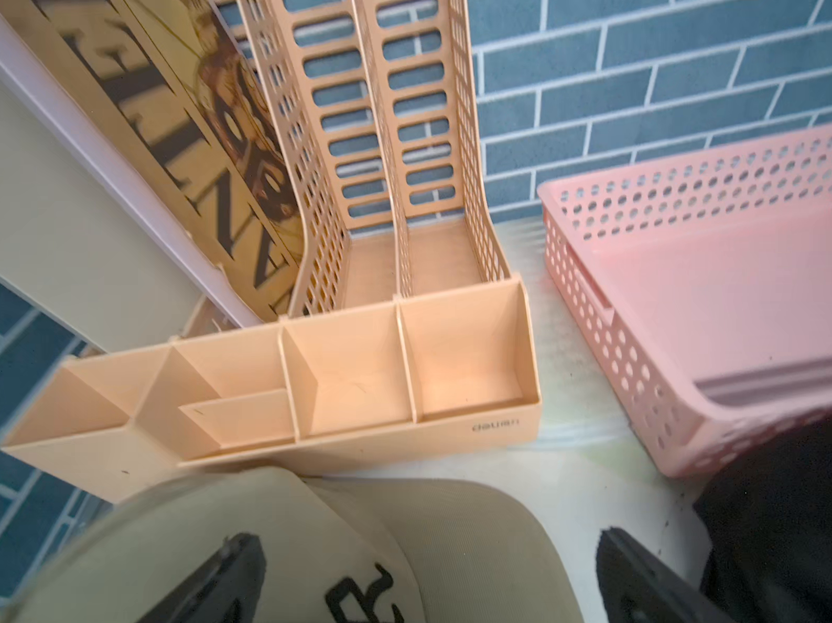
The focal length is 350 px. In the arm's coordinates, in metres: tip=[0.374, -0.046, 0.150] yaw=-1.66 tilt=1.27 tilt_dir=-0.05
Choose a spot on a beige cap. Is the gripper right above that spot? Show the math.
Beige cap: at (454, 533)
Spot straight below the gripper: (459, 622)
Offset right in the image ≈ -0.001 m
Offset up in the image ≈ 0.041 m
Image right, in the arm's axes = (cos(yaw), sin(yaw)) = (cos(-1.66), sin(-1.66)) = (-0.089, -0.996)
Image up, in the arm's axes = (-sin(yaw), cos(yaw)) = (0.996, -0.089)
Move = offset right × image right + offset up × image up = -0.001 × (-0.089, -0.996) + 0.041 × (0.996, -0.089) = (0.041, -0.003) m
Goal = tip + move = (0.374, -0.046) + (0.041, -0.003) = (0.415, -0.049) m
Distance to move = √(0.041² + (-0.003)²) = 0.041 m
Lined up (within 0.02 m)? 0.041 ≥ 0.02, so no
